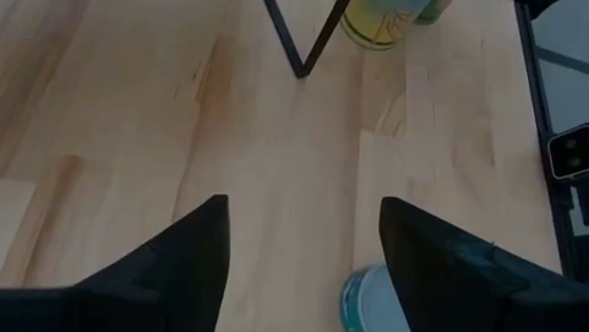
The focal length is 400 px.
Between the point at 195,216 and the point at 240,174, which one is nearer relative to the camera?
the point at 195,216

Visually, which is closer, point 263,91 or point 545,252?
point 263,91

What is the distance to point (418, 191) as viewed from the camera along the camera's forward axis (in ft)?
1.14

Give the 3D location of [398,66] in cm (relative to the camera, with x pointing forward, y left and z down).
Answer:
(39.3, -10.3, -9.8)

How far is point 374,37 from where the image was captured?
14.80 inches

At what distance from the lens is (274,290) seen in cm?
28.2

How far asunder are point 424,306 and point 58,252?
24.5 centimetres

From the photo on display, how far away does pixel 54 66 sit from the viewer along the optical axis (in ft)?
0.96

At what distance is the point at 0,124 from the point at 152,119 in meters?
0.10

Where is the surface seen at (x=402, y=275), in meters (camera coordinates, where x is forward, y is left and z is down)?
(0.094, -0.025, 0.025)

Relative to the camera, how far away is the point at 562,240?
14.59 inches

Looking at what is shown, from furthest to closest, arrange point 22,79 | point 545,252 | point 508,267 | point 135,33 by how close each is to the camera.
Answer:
point 545,252
point 135,33
point 22,79
point 508,267

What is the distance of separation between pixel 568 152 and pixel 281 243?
11.14 inches

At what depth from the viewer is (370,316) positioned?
0.867 feet

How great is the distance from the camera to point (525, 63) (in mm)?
450

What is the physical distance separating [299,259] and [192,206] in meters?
0.09

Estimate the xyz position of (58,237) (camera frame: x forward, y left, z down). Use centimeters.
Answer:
(25.3, 15.5, 4.7)

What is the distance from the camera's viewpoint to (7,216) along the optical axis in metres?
0.25

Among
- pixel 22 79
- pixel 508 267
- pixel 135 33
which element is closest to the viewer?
pixel 508 267

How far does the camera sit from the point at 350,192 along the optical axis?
0.33m

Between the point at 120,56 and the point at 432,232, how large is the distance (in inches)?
11.86

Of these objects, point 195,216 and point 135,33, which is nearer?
point 195,216

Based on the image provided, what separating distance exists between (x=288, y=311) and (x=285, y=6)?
10.85 inches
